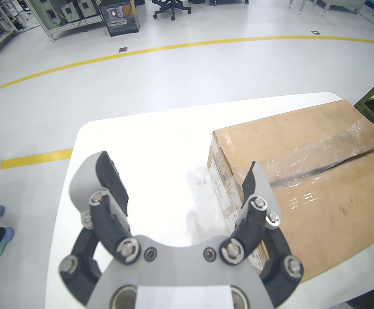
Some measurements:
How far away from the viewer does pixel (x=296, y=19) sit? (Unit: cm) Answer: 213
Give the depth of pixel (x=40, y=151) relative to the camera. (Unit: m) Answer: 1.21
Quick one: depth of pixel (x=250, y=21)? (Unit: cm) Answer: 210
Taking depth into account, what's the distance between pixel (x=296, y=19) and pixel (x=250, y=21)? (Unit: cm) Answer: 91
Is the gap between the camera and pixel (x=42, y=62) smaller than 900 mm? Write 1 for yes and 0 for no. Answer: 0
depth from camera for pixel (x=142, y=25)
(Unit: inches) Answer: 86
